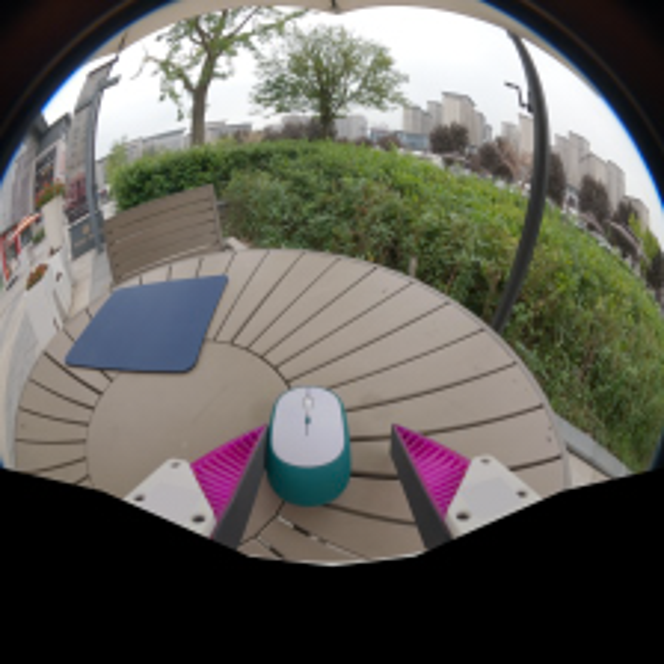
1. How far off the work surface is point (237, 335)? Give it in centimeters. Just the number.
0.0
